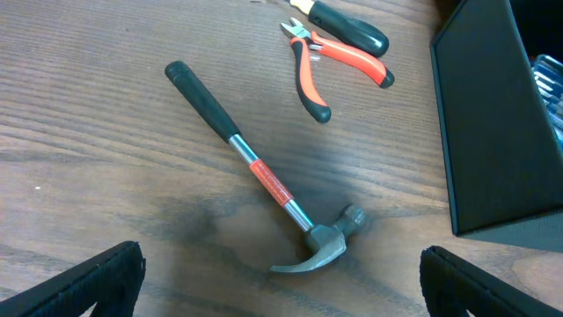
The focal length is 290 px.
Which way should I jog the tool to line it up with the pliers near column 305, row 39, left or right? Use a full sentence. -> The pliers near column 305, row 39 is positioned to the gripper's right.
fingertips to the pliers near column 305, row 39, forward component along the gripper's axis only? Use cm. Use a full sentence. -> Along the tool axis, the pliers near column 305, row 39 sits beyond the tool tip by 19.2 centimeters.
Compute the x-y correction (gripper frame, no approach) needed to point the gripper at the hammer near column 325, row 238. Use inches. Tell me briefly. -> Move 1.0 inches right and 1.6 inches down.
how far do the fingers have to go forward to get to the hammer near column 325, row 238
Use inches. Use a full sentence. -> The forward distance from the fingertips along the gripper's pointing direction to the hammer near column 325, row 238 is 2.3 inches.
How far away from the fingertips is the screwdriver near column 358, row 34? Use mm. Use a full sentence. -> Distance from the claw tips to the screwdriver near column 358, row 34 is estimated at 212 millimeters.
